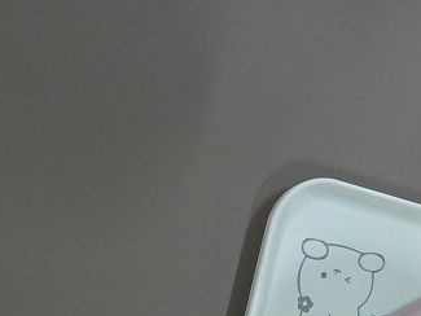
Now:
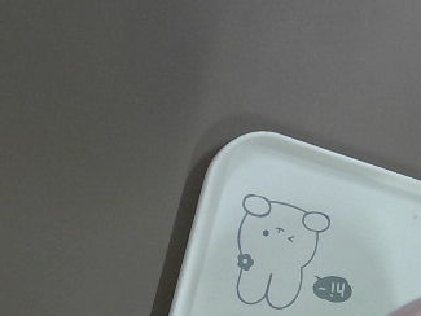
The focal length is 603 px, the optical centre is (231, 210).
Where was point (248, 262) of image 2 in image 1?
[307, 304]
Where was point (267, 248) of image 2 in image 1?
[325, 289]
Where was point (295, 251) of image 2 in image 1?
[353, 292]
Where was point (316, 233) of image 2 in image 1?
[372, 273]
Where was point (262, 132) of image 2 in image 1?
[319, 179]
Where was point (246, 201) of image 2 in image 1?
[305, 245]
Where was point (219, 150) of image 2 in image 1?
[279, 198]
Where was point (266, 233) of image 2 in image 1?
[324, 275]
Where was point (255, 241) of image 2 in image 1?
[314, 283]
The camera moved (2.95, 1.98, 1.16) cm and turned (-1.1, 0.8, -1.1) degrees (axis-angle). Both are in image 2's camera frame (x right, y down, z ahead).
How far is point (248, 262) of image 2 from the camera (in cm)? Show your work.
In image 1: (307, 304)
Lens distortion: small
With the camera's turn undone = (307, 304) rotated by (1.1, -0.8, 1.1) degrees = (297, 293)
Disparity in x = 297 − 248 = 49 px
Pixels from centre = 297 − 231 = 66 px
Depth = (focal length × move right − pixels from centre × move ahead) ÷ disparity = (603 × 2.95 − 66 × 1.16) ÷ 49 = (1778.85 − 76.56) ÷ 49 = 1702.29 ÷ 49 = 34.7 cm
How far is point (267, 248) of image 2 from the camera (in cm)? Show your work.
In image 1: (325, 289)
Lens distortion: small
With the camera's turn undone = (325, 289) rotated by (1.1, -0.8, 1.1) degrees = (315, 279)
Disparity in x = 315 − 267 = 48 px
Pixels from centre = 315 − 231 = 84 px
Depth = (focal length × move right − pixels from centre × move ahead) ÷ disparity = (603 × 2.95 − 84 × 1.16) ÷ 48 = (1778.85 − 97.44) ÷ 48 = 1681.41 ÷ 48 = 35.0 cm
